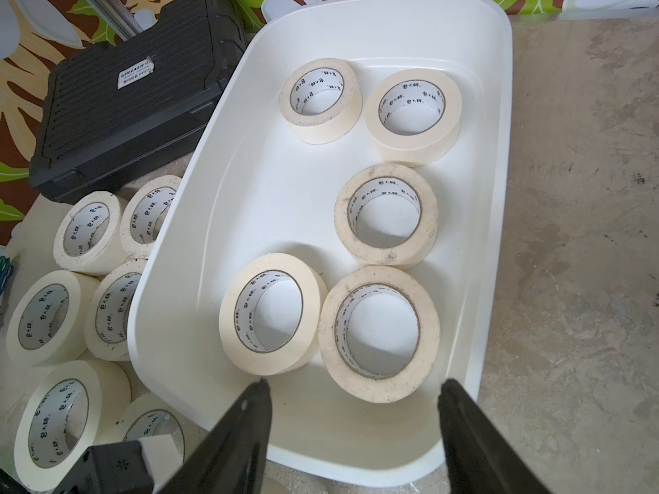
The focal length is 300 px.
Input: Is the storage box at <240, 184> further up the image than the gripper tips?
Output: yes
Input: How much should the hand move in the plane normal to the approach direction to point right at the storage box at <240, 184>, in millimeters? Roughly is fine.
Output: left 152 millimeters, down 42 millimeters
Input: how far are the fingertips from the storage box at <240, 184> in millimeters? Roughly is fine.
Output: 360 millimeters
